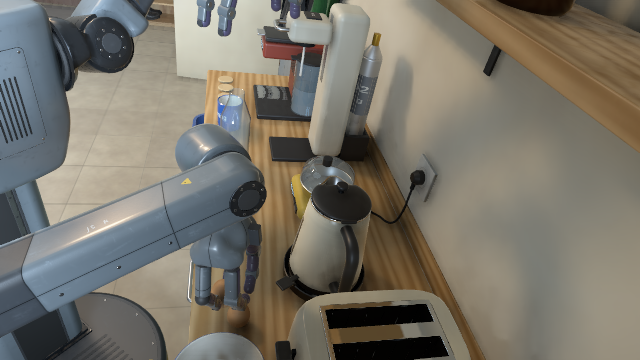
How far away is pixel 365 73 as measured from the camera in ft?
3.709

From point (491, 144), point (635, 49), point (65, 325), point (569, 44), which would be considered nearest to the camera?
point (569, 44)

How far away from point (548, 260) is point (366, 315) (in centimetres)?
28.4

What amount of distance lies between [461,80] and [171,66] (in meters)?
3.295

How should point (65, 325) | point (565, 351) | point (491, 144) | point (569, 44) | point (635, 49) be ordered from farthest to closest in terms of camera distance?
point (65, 325)
point (491, 144)
point (565, 351)
point (635, 49)
point (569, 44)

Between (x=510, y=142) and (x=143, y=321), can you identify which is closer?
(x=510, y=142)

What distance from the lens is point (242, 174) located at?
0.463 m

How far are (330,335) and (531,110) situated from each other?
464 mm

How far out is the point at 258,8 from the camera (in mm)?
3174

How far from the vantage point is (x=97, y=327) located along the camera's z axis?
1.397m

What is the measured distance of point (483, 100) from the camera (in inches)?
30.35

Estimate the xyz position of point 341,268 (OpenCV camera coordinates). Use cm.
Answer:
(4.2, 17.4, 81.1)

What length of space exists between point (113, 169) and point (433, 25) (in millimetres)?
2109

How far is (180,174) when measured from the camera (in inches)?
18.45

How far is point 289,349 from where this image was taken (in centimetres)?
59.1

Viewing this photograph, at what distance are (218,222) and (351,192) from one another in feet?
1.238

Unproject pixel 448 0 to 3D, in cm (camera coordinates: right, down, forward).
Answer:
(16.2, -22.7, 52.2)

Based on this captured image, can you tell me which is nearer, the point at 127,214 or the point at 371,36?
the point at 127,214

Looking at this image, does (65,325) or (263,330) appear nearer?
(263,330)

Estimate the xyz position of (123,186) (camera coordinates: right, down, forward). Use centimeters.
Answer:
(-111.0, 3.7, 233.3)

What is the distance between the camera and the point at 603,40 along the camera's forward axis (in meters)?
0.423

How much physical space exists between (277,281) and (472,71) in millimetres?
566

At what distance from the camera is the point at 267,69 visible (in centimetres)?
347.8
